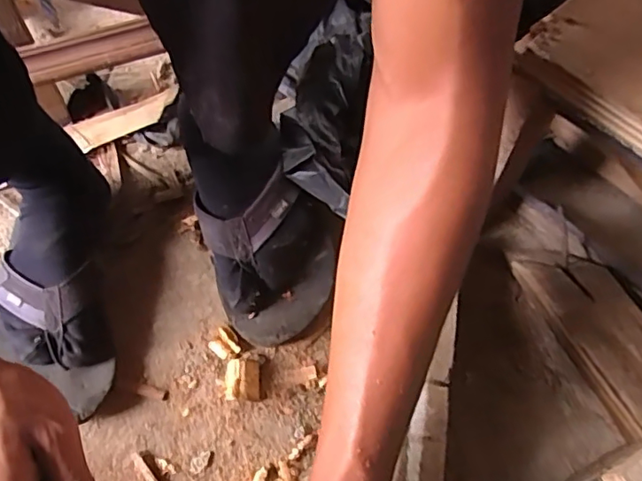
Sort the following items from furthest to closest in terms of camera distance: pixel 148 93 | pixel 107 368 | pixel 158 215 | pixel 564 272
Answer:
1. pixel 148 93
2. pixel 158 215
3. pixel 564 272
4. pixel 107 368

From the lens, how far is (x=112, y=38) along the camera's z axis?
58.6 cm

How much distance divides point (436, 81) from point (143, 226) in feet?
1.246

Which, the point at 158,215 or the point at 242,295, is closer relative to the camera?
the point at 242,295

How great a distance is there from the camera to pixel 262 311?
19.12 inches

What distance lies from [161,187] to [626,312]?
46.1 centimetres

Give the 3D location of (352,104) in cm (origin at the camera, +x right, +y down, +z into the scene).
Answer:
(2.9, -13.4, 55.5)

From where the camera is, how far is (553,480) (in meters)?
0.447

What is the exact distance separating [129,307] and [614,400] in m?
0.414

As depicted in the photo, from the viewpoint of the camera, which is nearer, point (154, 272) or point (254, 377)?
point (254, 377)

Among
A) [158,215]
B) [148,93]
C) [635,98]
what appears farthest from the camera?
[148,93]

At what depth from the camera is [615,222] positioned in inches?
23.04

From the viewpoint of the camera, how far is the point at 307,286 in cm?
49.9

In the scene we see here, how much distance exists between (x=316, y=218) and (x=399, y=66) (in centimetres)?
26.5

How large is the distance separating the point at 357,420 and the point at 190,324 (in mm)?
236

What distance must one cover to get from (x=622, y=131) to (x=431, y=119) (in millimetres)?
141

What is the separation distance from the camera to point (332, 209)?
20.58 inches

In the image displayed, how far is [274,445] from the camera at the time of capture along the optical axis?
444mm

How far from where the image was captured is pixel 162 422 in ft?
1.466

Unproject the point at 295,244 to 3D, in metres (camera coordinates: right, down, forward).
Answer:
(-0.025, 0.004, 0.499)

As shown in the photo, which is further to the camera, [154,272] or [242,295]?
[154,272]

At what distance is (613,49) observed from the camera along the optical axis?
1.186 feet

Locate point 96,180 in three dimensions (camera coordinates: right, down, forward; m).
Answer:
(-0.234, -0.062, 0.548)
